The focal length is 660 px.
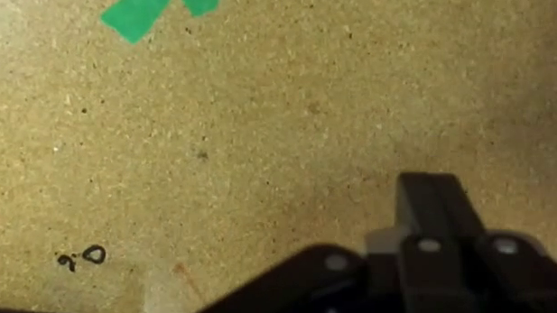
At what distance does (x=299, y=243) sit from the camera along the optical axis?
0.413 metres

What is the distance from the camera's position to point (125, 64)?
377 millimetres

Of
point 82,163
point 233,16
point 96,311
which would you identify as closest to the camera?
point 233,16

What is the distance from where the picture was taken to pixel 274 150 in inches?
15.48

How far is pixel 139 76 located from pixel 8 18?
76 millimetres

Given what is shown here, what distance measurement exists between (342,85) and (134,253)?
0.544 ft

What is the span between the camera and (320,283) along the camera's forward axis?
4.51 inches

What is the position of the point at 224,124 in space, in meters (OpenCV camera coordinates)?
(-0.031, -0.019, 0.388)

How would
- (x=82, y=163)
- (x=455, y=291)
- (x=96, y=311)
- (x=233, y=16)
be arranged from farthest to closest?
(x=96, y=311)
(x=82, y=163)
(x=233, y=16)
(x=455, y=291)

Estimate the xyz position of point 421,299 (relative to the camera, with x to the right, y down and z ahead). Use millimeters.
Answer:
(22, 22, 103)

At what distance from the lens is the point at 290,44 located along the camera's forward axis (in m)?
0.372

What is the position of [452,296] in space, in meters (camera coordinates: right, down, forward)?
(0.027, 0.022, 0.103)

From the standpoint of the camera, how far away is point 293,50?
373 millimetres

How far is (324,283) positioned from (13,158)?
1.072 ft

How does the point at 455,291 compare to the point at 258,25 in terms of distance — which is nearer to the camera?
the point at 455,291

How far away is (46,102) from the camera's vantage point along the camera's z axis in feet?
1.265

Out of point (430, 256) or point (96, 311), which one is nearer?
point (430, 256)

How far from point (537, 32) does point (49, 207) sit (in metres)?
0.305

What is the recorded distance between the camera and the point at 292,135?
1.280 feet

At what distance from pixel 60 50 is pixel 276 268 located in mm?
293

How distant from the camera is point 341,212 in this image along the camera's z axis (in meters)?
0.405

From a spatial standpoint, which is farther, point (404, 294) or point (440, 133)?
point (440, 133)

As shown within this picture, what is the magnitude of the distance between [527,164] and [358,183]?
4.04 inches
